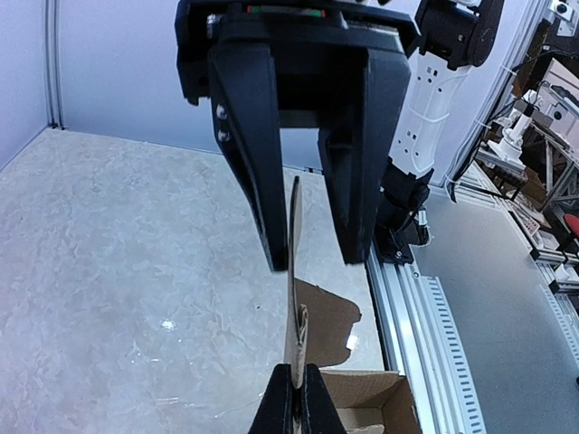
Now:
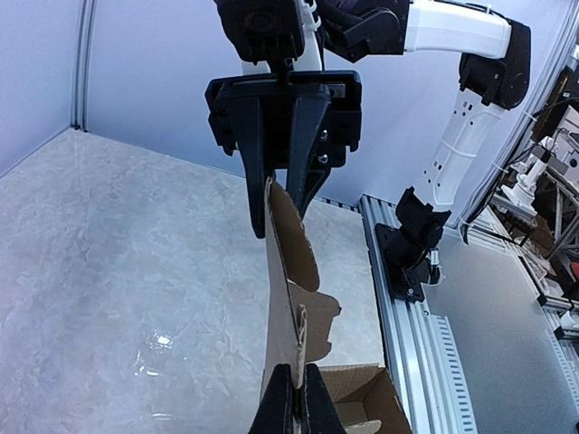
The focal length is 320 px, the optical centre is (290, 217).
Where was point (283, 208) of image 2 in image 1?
moved
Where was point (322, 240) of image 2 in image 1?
[306, 209]
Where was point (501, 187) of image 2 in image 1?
[487, 142]
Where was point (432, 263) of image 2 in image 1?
[420, 224]
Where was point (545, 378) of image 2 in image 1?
[542, 333]
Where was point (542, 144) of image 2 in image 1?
[524, 98]
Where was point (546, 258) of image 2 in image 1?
[540, 210]
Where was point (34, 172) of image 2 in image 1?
[17, 177]
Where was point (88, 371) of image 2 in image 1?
[88, 365]
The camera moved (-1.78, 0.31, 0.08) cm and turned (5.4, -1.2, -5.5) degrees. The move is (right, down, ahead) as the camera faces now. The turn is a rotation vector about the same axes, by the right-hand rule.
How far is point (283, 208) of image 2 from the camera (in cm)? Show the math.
In image 1: it moved, so can't triangulate
Depth ≈ 15.4 cm
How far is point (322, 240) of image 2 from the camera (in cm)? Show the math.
In image 1: (306, 209)
Lens distortion: small
Corrected for the turn = (306, 209) rotated by (-5.4, 1.2, 5.5) degrees = (312, 241)
Shift in x = 312 − 322 = -10 px
Pixels from centre = 312 − 290 = 22 px
Depth = (focal length × move right − pixels from centre × move ahead) / shift = (320 × (-1.78) − 22 × 0.08) / (-10) = (-569.6 − 1.76) / (-10) = -571.36 / (-10) = 57.1 cm
